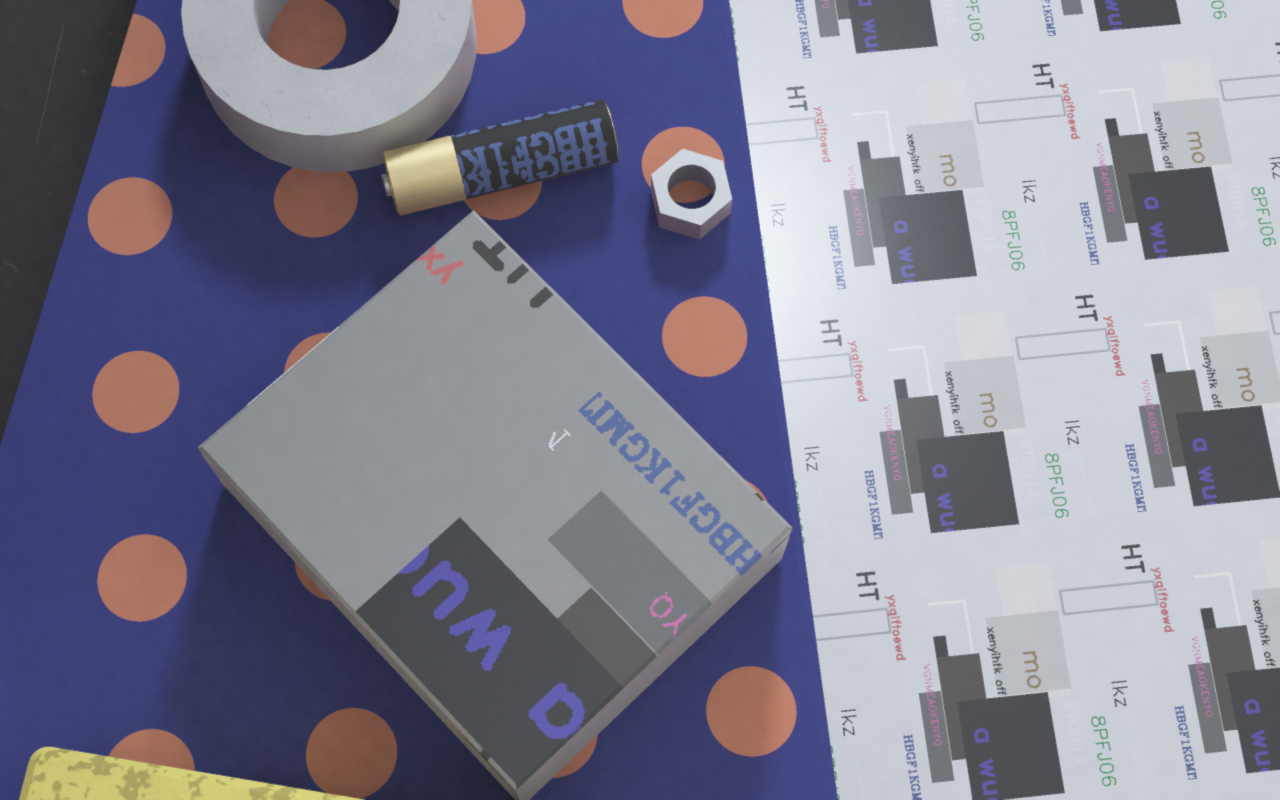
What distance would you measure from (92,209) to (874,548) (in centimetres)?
80.6

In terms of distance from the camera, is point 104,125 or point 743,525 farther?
point 104,125

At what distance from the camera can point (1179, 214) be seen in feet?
4.15

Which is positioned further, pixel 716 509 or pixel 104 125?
pixel 104 125

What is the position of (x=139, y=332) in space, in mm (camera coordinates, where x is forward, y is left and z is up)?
(437, 108, 15)

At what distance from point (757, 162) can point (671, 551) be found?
89.8cm

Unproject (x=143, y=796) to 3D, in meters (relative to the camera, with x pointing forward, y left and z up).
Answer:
(0.382, 0.094, -0.075)

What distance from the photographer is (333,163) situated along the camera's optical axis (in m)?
0.45

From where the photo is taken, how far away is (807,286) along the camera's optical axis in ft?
4.09

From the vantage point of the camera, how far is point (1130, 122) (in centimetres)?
128.4

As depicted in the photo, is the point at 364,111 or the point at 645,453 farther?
the point at 364,111

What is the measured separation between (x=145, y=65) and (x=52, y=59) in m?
0.04

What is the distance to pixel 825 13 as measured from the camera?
4.280 ft

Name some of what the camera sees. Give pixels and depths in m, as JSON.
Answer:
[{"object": "nut", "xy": [692, 171], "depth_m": 0.445}]

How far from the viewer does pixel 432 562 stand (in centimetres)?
39.3

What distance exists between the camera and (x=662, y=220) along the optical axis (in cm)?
44.2

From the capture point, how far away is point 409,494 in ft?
1.30

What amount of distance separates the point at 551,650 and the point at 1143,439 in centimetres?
89.2
